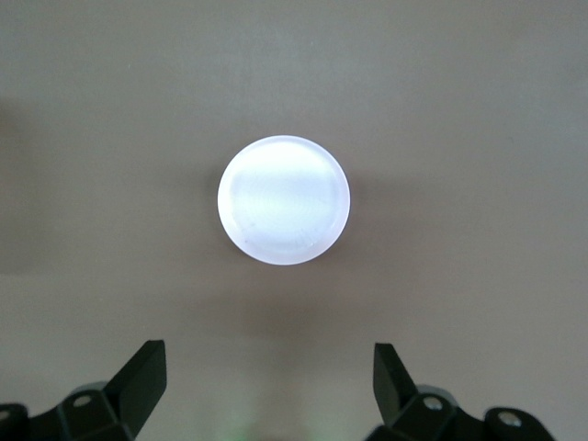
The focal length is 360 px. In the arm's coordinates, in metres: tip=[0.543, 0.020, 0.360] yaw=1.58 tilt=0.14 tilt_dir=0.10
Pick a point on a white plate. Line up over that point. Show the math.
White plate: pixel (285, 188)
Where the gripper would land: (282, 201)
Error right in the image ~ 0.003 m
Error up in the image ~ 0.018 m
Image right, in the arm's axes = (cos(yaw), sin(yaw)) = (cos(1.58), sin(1.58)) = (-0.009, 1.000)
Image up, in the arm's axes = (-sin(yaw), cos(yaw)) = (-1.000, -0.009)
Move = error right * image right + error up * image up = 0.003 * (-0.009, 1.000) + 0.018 * (-1.000, -0.009) = (-0.018, 0.003) m
Target = tip + move = (0.543, 0.020) + (-0.018, 0.003) = (0.525, 0.023) m
Length of the move = sqrt((-0.018)**2 + 0.003**2) = 0.018 m
Lined up before moving (within 0.02 m)? 0.018 < 0.02, so yes
